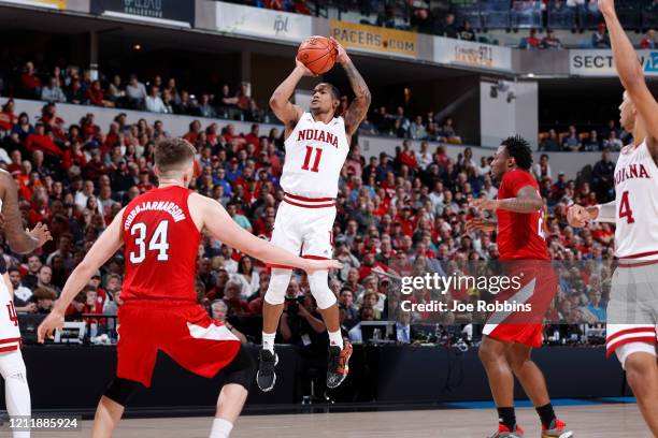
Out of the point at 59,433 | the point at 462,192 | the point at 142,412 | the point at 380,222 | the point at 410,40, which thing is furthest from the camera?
the point at 410,40

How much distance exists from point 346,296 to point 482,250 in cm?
600

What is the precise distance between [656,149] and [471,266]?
11.4 m

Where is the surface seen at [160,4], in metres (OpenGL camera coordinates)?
(-3.90, 4.98, -24.62)

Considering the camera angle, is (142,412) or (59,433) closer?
(59,433)

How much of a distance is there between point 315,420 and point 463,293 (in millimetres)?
4956

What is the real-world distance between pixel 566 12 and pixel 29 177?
21.3 m

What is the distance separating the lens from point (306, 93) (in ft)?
98.8

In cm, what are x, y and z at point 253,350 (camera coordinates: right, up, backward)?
(-95, -165, -1329)

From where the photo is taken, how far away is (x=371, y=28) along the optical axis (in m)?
28.8

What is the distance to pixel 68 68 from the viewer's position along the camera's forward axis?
25.2 metres

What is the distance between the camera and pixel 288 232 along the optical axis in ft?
32.5

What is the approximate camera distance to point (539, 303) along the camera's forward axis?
9.30 meters

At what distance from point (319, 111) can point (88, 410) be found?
5.32 m

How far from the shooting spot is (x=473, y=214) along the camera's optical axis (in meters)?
22.4

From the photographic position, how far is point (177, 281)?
6.36m

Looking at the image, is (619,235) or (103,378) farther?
(103,378)

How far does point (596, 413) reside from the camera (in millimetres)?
13188

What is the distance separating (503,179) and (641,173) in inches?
108

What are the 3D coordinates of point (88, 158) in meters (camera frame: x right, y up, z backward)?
(-4.30, 1.09, -18.98)

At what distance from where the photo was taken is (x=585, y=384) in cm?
1647

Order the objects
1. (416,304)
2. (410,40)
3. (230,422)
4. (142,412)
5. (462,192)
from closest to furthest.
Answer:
1. (230,422)
2. (142,412)
3. (416,304)
4. (462,192)
5. (410,40)
